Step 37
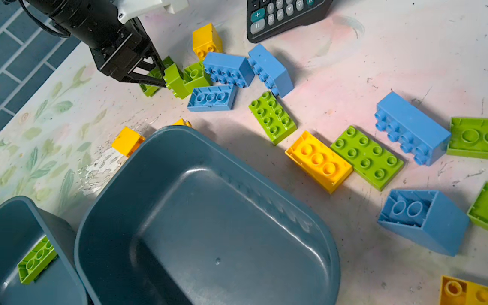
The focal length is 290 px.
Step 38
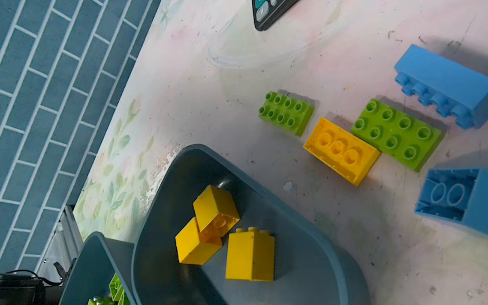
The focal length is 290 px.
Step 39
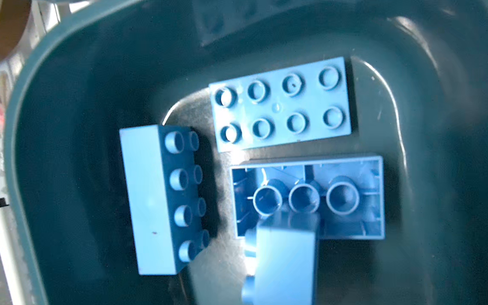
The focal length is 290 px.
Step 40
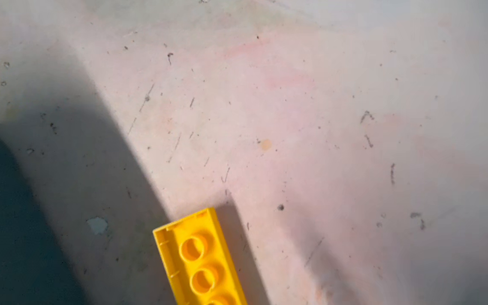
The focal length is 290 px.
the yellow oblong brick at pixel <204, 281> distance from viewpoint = 0.148 m
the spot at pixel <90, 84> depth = 0.181 m
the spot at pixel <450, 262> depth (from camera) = 0.136 m
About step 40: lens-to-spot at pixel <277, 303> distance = 0.148 m
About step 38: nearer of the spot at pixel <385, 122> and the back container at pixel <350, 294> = The back container at pixel <350, 294>
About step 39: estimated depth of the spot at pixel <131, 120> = 0.152 m
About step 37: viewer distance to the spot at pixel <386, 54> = 0.325 m
